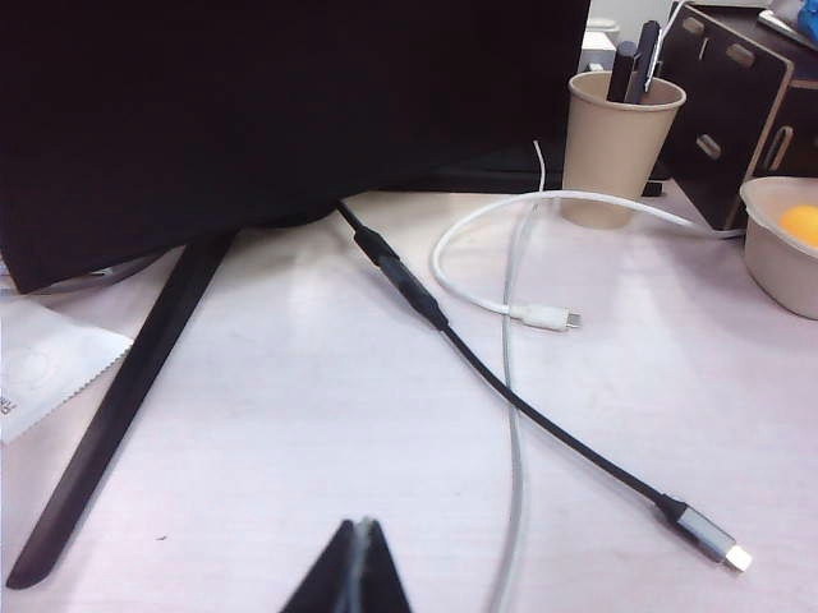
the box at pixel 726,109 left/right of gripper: right
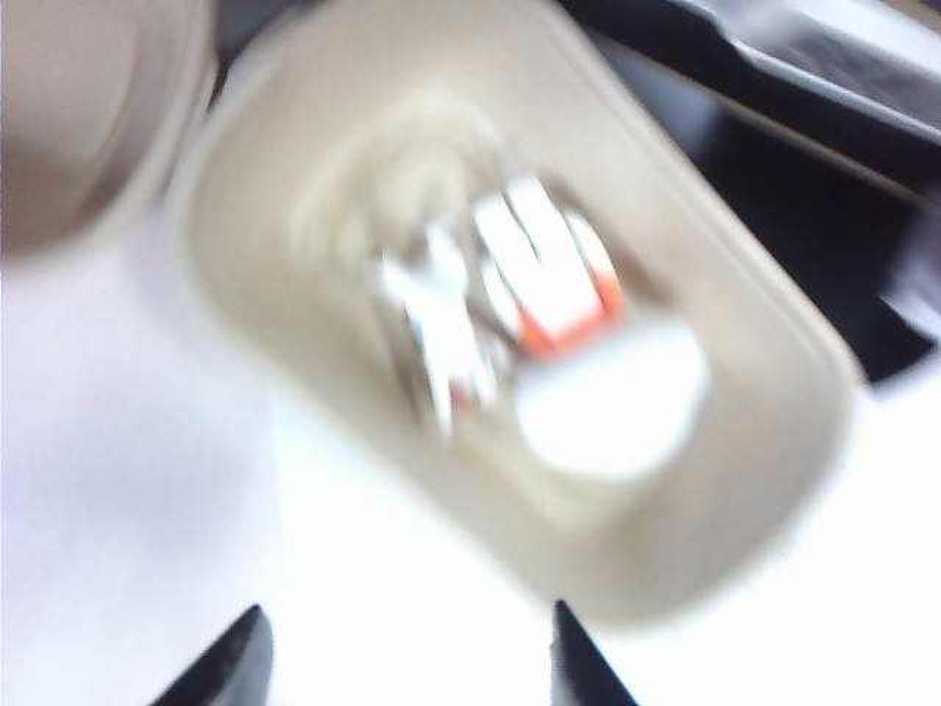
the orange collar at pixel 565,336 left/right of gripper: right
